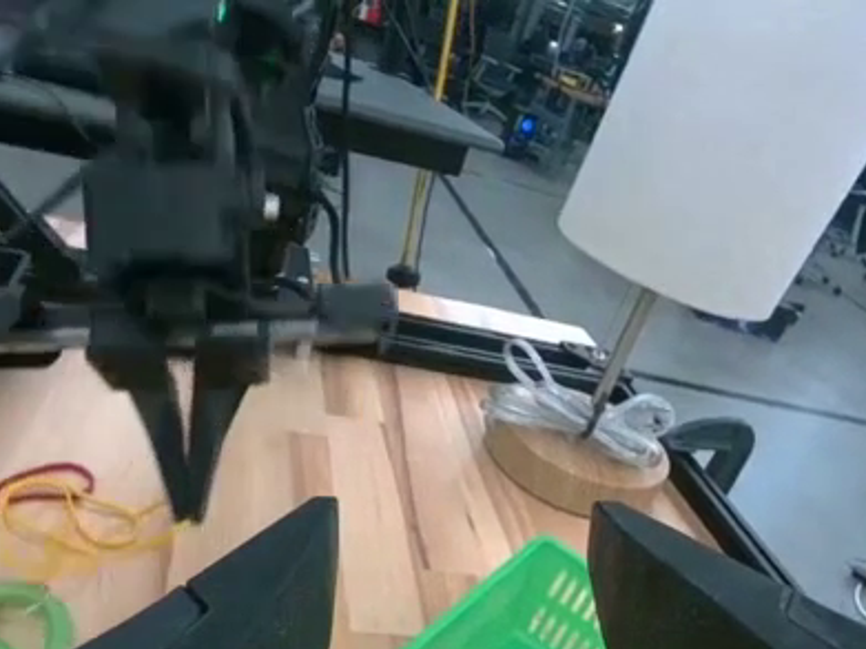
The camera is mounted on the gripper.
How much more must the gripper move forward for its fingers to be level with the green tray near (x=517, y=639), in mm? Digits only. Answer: 222
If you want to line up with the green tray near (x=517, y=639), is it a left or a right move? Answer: right
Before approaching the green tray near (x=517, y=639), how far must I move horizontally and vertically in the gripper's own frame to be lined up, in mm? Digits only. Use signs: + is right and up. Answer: 45, -199
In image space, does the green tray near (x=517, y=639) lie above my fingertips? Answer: no
